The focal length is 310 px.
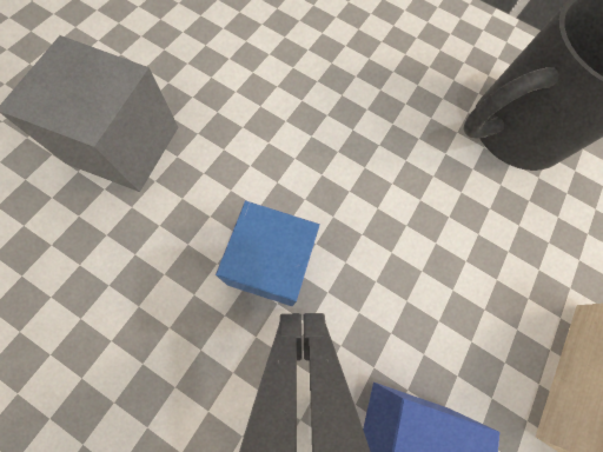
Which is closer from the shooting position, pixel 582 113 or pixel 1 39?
pixel 582 113

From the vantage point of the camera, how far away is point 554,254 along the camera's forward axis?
20.5 centimetres

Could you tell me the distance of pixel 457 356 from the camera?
18.0 cm

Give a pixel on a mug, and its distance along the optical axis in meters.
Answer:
[554,107], 0.176 meters

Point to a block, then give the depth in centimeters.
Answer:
(267, 253), 15.0 centimeters

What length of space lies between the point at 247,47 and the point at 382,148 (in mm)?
129

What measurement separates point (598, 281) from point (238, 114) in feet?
0.862

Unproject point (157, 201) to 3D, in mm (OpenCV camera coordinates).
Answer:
(-90, -15, 195)

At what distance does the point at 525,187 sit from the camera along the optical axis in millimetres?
219

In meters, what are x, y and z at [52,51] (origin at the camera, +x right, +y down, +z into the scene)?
(-0.129, -0.091, 0.162)

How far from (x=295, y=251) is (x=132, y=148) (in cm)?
10.9

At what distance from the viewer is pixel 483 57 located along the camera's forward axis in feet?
0.834

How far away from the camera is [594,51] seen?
0.202 meters

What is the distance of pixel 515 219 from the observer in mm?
211

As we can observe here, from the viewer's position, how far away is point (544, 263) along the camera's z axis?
0.202 meters

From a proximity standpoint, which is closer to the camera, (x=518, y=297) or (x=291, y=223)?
(x=291, y=223)

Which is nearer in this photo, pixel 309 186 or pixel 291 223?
pixel 291 223

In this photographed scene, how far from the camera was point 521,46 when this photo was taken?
10.28 inches

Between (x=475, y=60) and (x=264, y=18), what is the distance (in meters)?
0.173
